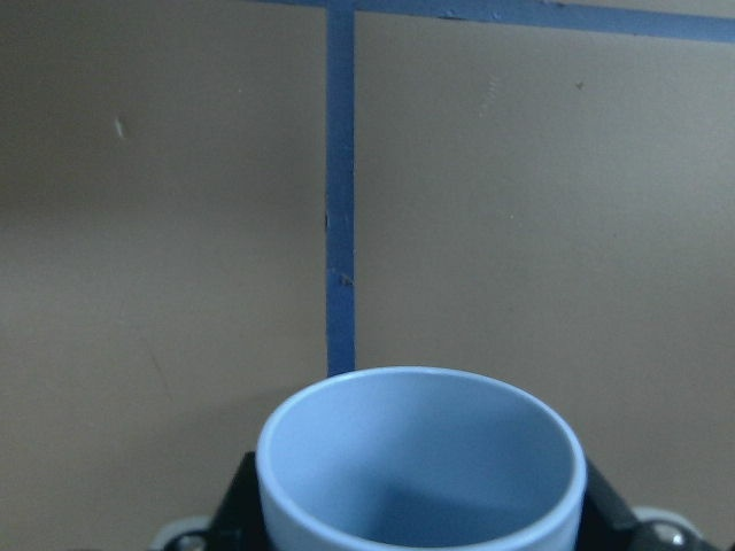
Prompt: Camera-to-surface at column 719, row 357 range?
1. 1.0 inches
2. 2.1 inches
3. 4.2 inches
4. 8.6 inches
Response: 4. 8.6 inches

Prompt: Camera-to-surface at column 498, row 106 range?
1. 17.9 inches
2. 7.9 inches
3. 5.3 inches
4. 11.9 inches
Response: 2. 7.9 inches

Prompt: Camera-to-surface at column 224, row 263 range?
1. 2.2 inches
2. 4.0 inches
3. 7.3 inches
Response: 3. 7.3 inches

